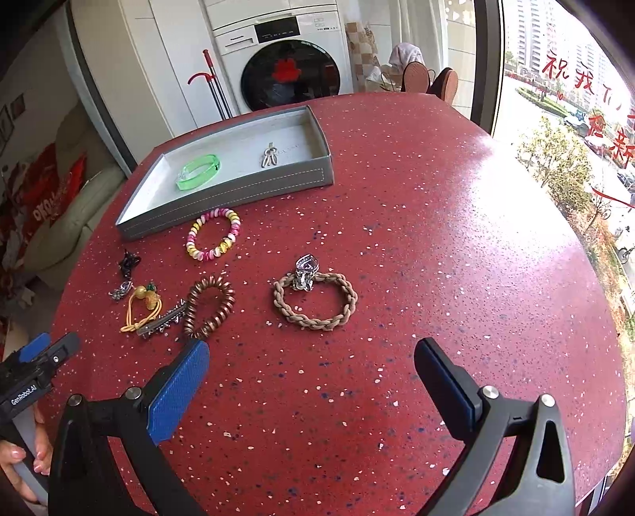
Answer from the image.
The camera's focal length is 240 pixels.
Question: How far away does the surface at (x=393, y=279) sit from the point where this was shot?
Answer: About 0.177 m

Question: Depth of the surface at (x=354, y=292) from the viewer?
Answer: About 0.170 m

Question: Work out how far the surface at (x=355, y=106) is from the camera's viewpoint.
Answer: About 0.401 m

